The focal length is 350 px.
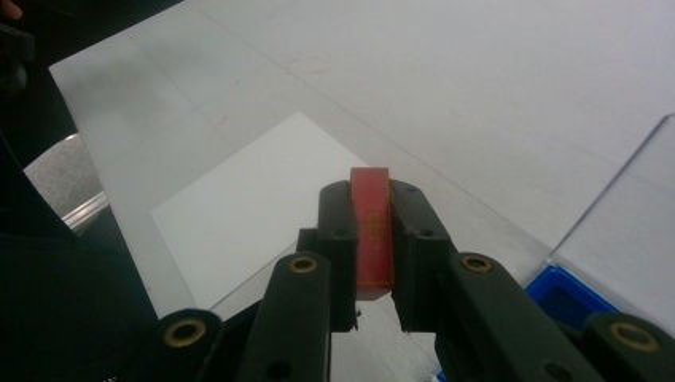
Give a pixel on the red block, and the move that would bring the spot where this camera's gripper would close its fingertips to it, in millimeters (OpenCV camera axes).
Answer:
[371,231], offset (1, 5, -19)

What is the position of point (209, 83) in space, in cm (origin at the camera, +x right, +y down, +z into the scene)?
(-13.2, -11.1, 35.7)

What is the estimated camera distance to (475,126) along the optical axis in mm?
256

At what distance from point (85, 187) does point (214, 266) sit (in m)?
1.293

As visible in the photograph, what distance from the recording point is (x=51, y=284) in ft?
0.785

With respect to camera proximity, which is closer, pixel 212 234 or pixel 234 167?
pixel 212 234

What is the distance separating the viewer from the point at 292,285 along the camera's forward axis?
65mm

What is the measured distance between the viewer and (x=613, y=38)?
28.5 centimetres

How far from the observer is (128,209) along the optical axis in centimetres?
27.6

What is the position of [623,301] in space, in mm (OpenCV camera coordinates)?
(144, 56, 173)

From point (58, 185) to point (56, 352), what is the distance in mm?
1360

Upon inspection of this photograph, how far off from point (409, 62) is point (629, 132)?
0.173m

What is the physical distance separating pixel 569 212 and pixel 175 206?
0.890 ft

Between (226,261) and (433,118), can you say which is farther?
(433,118)

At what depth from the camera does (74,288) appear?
24.5cm

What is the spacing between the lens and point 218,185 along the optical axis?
0.273m

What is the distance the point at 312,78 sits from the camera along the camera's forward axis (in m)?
0.329

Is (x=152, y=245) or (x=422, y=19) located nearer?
(x=152, y=245)
